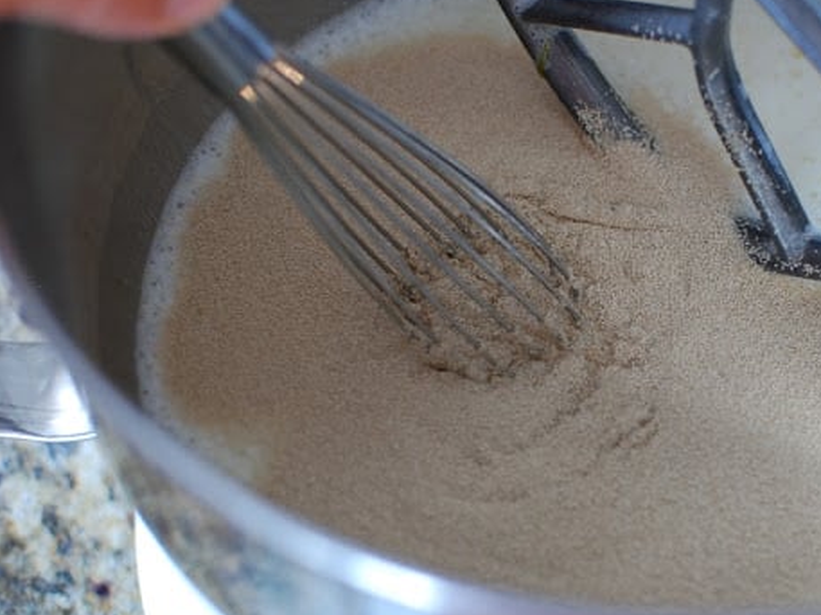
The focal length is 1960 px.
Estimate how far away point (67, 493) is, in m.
0.432
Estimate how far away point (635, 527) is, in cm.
36.8
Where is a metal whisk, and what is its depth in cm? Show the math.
Location: (392, 205)
Endpoints: (198, 29), (550, 349)
Size in pixels = √((550 - 198)² + (349 - 29)²) = 476 px
Actual size ≈ 9.5 cm
Depth = focal length × actual size / size in pixels = 1960 × 9.5 / 476 = 39.1 cm
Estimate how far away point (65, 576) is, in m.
0.425
